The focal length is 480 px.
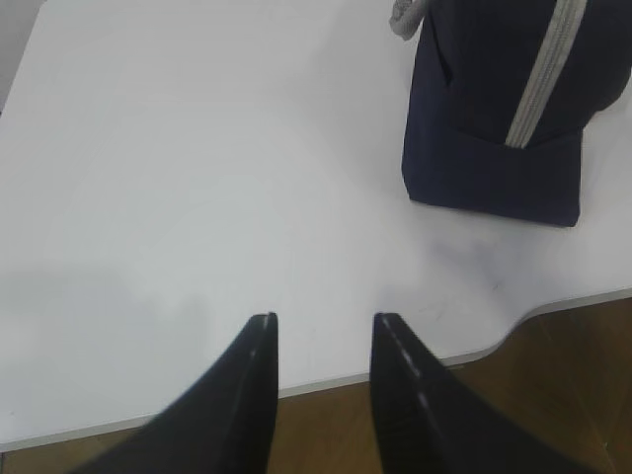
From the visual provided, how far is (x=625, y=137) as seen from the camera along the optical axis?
46.0cm

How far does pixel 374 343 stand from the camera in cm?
11.0

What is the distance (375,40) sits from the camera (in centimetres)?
57.8

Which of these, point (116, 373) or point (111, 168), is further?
point (111, 168)

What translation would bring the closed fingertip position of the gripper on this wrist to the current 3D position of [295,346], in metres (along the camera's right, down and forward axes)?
(-0.018, 0.057, 0.239)

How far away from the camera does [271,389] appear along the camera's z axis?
10.4 centimetres

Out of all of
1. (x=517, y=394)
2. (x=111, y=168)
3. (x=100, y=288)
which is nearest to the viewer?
(x=100, y=288)

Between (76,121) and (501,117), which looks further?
(76,121)

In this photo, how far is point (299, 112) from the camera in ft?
1.684

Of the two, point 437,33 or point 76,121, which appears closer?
point 437,33

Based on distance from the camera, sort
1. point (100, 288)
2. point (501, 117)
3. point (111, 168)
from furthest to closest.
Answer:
point (111, 168), point (100, 288), point (501, 117)

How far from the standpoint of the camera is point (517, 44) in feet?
0.922

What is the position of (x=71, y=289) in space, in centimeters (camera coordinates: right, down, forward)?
(-20.0, 5.6, 40.1)

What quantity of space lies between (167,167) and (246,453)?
1.421 ft

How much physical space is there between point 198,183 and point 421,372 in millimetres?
401

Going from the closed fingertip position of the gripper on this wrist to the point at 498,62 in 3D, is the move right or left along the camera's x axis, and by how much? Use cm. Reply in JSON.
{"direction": "right", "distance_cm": 10.6}

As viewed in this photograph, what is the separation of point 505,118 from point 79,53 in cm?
52.4

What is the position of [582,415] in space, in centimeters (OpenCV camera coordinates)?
(57.3, 41.9, 105.6)

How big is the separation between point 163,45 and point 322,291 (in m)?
0.399

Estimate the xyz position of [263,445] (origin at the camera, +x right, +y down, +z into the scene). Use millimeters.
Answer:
(-11, 45, 97)

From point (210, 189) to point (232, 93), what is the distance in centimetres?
13.9

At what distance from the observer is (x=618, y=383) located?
42.50 inches

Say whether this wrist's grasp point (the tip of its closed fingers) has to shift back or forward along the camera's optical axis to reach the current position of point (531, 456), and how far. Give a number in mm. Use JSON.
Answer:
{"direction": "back", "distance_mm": 56}

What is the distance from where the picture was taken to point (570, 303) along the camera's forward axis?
37.0 centimetres

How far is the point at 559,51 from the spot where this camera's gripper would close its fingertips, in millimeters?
246

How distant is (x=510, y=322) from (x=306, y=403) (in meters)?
0.187

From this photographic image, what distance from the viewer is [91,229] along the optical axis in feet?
1.436
